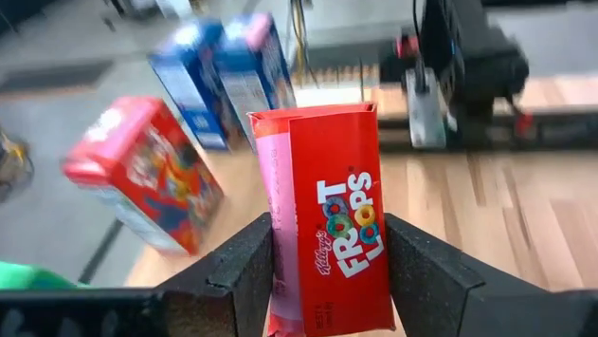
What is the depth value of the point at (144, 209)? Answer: I'd estimate 0.216 meters.
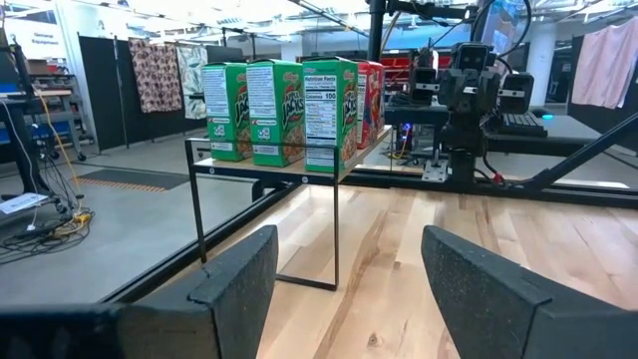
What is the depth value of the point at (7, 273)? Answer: I'd estimate 1.942 meters.
